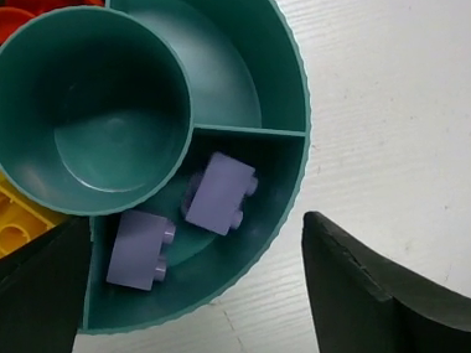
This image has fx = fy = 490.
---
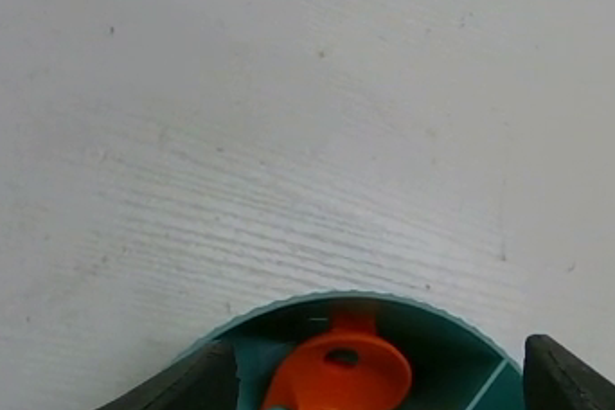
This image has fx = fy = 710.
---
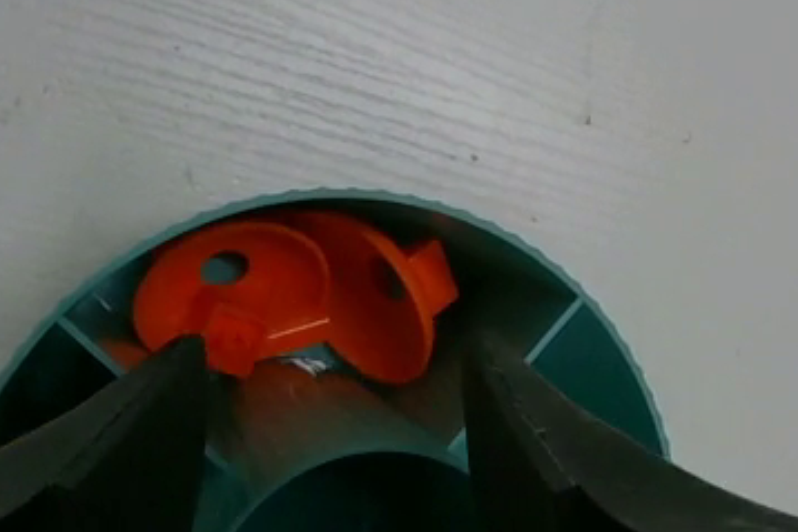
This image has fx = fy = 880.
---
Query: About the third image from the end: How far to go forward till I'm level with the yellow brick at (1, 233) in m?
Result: about 0.019 metres
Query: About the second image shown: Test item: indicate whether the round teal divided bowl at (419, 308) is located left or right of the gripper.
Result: right
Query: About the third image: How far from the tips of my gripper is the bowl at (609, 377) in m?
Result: about 0.074 metres
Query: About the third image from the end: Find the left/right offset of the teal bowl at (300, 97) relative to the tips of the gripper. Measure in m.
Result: right: 0.038 metres
